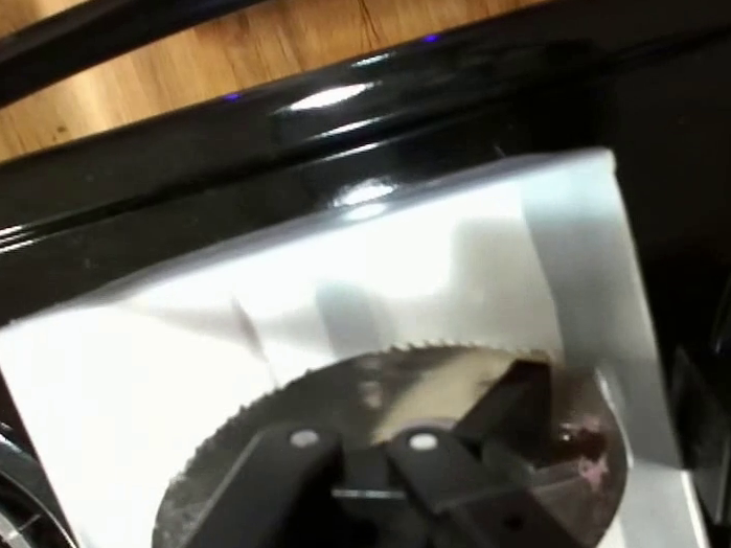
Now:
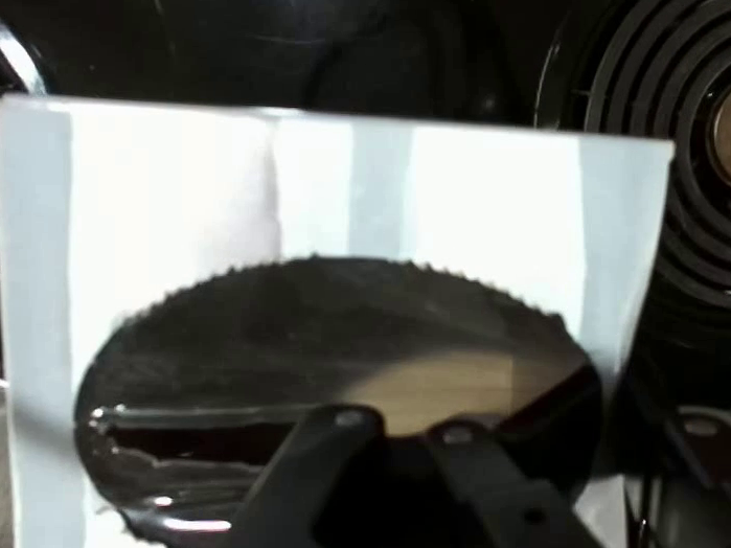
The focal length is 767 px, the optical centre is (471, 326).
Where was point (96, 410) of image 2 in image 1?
out of view
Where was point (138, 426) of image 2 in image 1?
out of view
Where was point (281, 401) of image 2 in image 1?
out of view
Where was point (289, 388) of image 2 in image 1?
out of view
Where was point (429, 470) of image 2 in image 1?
on the gripper
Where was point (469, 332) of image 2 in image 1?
moved
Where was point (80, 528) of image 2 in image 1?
out of view
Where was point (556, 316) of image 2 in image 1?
moved
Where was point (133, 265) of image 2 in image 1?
out of view
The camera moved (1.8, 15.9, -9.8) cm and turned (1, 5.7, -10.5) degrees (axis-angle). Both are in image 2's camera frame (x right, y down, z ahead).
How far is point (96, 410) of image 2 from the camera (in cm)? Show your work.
Match in image 1: out of view, so can't triangulate
Estimated depth ≈ 14.6 cm
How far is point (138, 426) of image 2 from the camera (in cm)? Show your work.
Match in image 1: out of view, so can't triangulate
Estimated depth ≈ 14.6 cm
